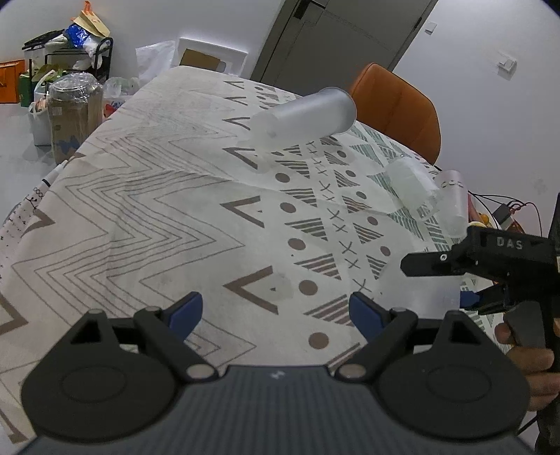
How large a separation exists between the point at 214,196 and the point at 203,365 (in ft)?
0.638

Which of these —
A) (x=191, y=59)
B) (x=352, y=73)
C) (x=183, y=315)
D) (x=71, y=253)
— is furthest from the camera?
(x=352, y=73)

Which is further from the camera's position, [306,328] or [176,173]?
[176,173]

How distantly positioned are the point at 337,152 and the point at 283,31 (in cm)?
140.9

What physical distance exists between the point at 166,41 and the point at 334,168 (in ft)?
4.779

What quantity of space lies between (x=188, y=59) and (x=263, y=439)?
5.782 feet

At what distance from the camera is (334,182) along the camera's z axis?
34.0 cm

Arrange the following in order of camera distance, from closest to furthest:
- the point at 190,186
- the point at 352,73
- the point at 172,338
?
the point at 172,338 < the point at 190,186 < the point at 352,73

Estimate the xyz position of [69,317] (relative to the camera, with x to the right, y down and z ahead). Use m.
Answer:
(-0.135, 0.055, 0.123)

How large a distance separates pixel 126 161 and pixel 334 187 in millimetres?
252

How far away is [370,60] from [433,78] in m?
0.500

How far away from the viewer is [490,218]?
1.869 feet

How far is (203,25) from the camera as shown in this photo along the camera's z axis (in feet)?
3.803

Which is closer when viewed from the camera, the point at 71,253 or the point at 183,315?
the point at 183,315

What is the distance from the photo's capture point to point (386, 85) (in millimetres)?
727

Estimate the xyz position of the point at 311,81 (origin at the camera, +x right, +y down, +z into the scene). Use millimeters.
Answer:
(238, -1039, 1551)

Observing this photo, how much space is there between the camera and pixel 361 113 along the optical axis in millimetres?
740

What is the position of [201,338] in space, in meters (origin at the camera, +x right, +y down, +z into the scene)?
(-0.050, 0.070, 0.157)

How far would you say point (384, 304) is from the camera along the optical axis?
0.238 m

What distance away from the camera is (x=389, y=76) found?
0.716 m

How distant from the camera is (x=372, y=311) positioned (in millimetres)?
113

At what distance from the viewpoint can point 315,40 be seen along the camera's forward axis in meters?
1.312
